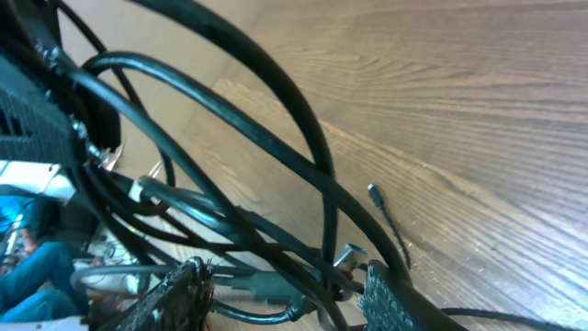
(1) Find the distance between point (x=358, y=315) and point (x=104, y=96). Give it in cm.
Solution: 30.9 centimeters
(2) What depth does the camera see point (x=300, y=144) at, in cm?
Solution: 48.2 centimeters
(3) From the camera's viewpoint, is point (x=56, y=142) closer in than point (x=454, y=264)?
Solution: Yes
